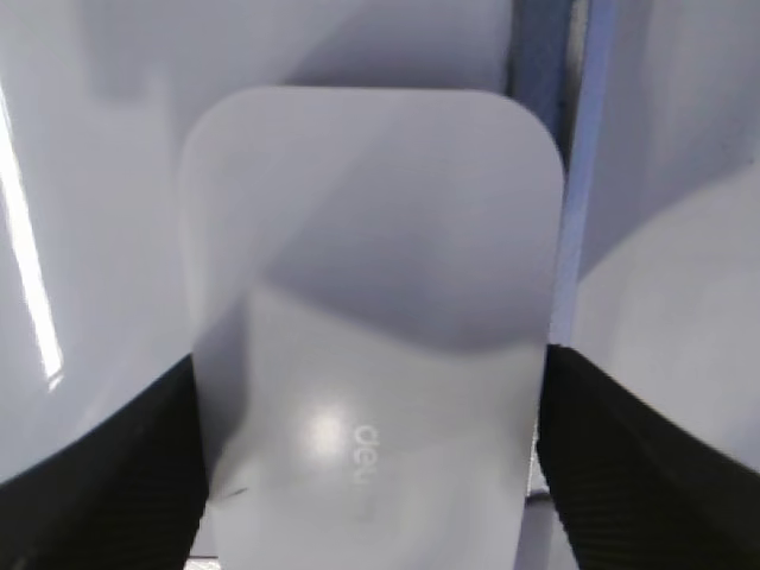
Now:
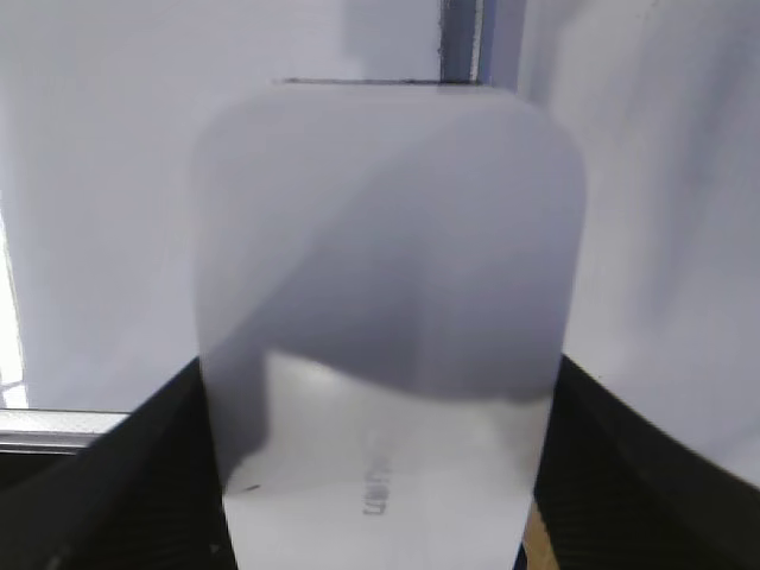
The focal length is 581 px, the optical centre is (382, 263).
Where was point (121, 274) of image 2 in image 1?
[12, 368]
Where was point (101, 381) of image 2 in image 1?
hidden
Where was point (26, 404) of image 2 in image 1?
out of view
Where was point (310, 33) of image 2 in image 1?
out of view
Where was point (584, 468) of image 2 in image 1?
on the gripper
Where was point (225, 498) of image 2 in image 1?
moved
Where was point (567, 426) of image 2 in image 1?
on the gripper
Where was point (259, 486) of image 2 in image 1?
moved
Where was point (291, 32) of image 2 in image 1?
out of view
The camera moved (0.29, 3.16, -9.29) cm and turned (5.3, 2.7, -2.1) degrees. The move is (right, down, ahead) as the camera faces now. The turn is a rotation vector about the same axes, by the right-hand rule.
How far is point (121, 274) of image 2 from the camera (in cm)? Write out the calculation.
In image 1: (12, 368)
Lens distortion: small
Without the rotation = (12, 368) rotated by (-5.3, -2.7, 2.1) degrees = (-41, 414)
Disparity in x = -41 - 121 = -162 px
Pixels from centre = -41 - 382 = -423 px
Depth = (focal length * move right - pixels from centre * move ahead) / disparity = (581 * 0.29 - (-423) * (-9.29)) / (-162) = (168.49 - 3929.67) / (-162) = -3761.18 / (-162) = 23.2 cm
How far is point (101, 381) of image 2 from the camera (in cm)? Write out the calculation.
In image 1: hidden, so can't triangulate
Depth by eye ≈ 24.8 cm
